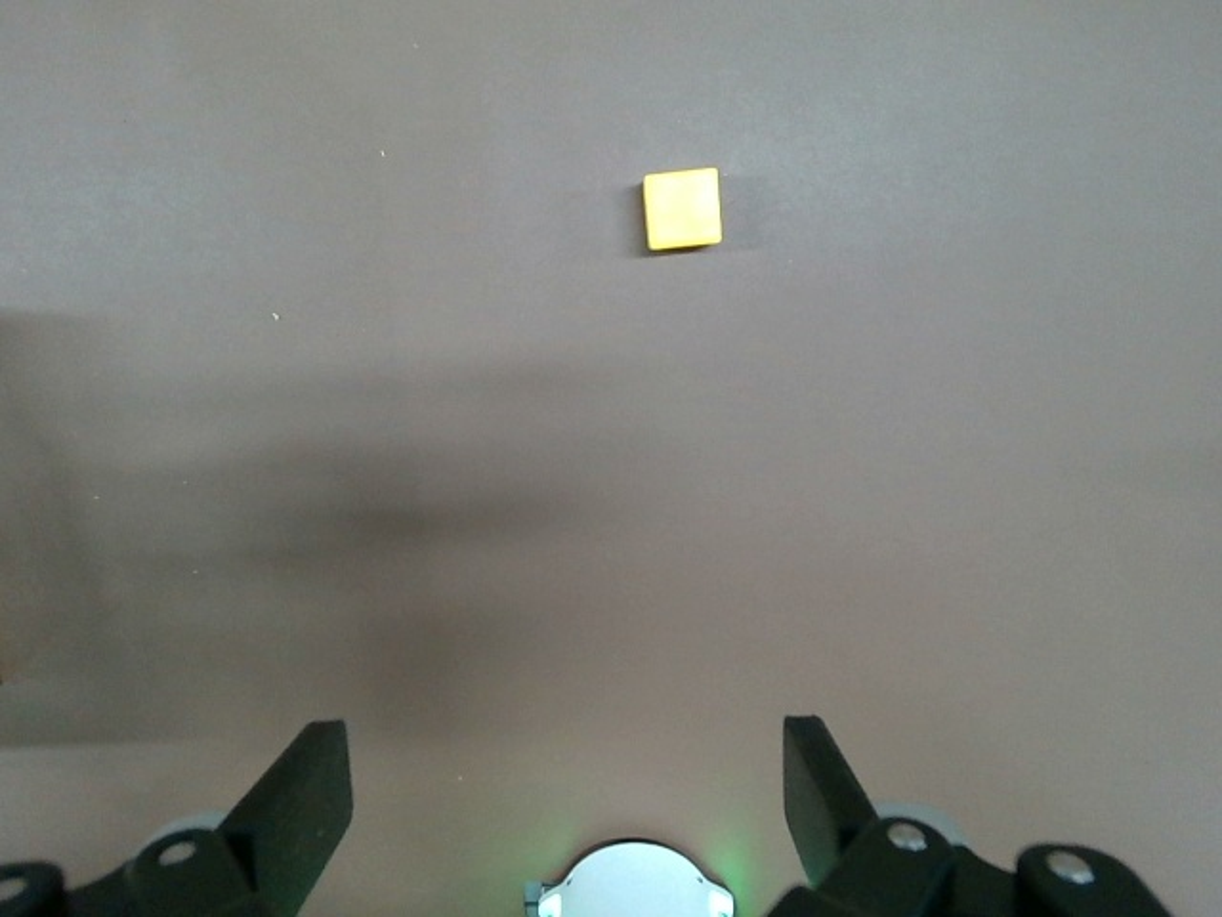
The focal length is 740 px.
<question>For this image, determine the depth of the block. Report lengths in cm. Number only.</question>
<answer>51.2</answer>
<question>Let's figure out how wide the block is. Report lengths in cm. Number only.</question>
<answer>5.4</answer>
